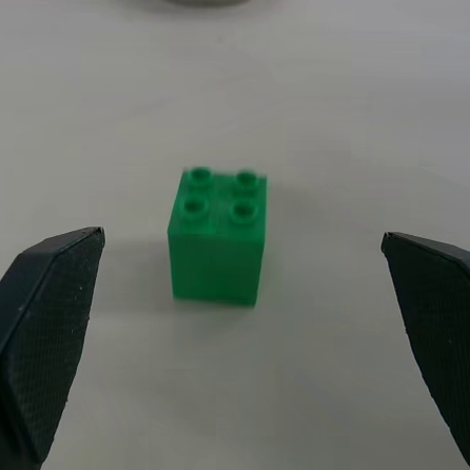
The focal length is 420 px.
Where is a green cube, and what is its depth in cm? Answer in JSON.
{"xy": [217, 222], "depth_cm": 14.2}
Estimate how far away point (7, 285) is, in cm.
6.7
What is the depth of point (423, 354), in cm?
8.3
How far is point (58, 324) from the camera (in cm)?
7.3
